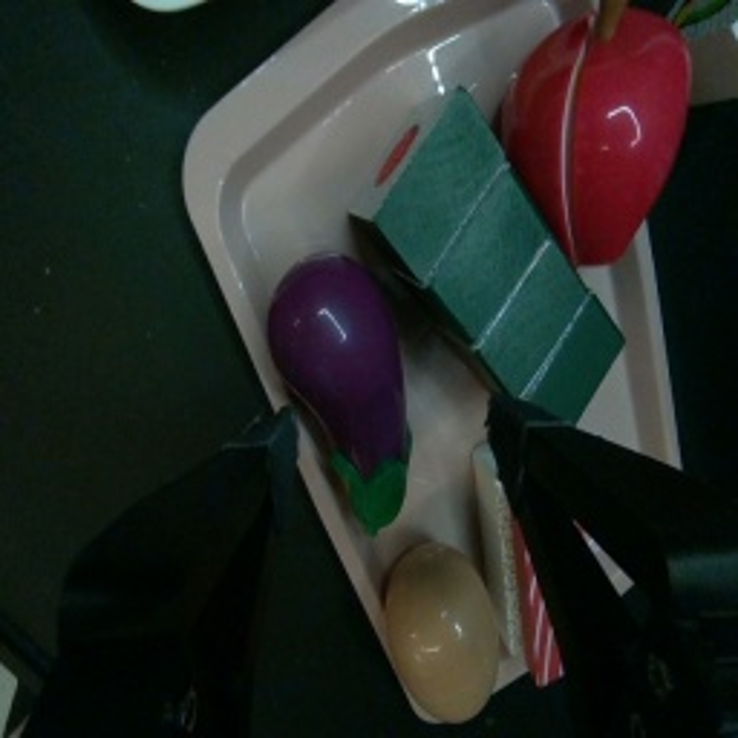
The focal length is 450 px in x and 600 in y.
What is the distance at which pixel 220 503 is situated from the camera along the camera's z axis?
0.089m

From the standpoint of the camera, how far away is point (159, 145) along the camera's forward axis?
0.147 metres

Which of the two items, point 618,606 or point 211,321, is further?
point 211,321

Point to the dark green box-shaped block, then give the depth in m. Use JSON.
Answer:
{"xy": [491, 260], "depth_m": 0.141}

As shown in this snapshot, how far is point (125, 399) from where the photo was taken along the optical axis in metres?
0.160

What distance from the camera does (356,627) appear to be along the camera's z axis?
0.199 m

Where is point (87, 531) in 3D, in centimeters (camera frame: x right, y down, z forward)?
(-10.4, 4.5, 16.6)

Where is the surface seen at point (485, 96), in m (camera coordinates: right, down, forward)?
(0.043, -0.076, 0.167)

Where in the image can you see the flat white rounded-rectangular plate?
(246, 174)

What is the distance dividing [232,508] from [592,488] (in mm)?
72

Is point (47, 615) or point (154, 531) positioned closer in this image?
point (154, 531)

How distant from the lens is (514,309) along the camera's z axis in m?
0.144

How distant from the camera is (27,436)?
0.510 feet

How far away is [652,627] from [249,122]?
14.1 centimetres

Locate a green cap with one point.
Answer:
[376, 494]

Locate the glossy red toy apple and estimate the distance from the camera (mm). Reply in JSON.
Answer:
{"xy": [601, 131], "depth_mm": 132}

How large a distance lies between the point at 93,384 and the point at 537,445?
0.146 meters

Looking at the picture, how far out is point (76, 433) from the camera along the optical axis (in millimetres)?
159

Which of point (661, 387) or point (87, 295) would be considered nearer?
point (87, 295)

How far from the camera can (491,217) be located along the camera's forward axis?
5.45 inches

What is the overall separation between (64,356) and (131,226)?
0.134 feet
